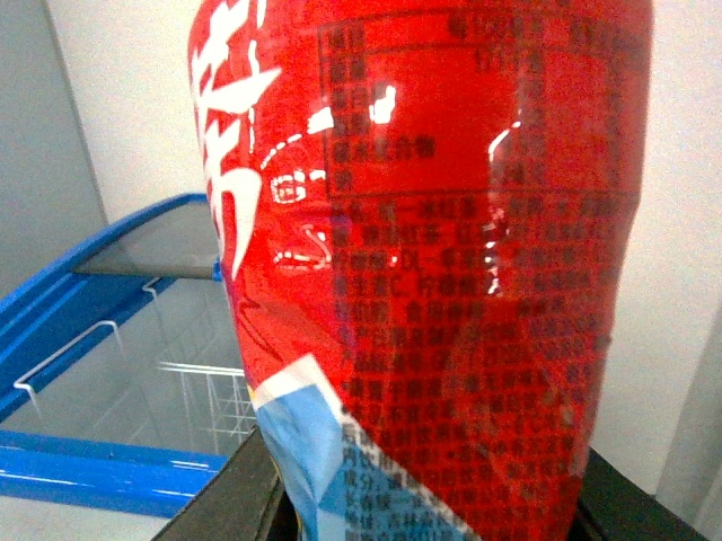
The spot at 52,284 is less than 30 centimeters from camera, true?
No
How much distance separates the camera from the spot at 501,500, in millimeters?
62 millimeters
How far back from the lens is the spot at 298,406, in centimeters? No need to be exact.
6 centimeters
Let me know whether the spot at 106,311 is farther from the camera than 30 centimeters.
Yes
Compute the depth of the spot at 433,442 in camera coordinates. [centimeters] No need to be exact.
6 centimeters
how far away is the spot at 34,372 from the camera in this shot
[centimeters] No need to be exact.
53 centimeters
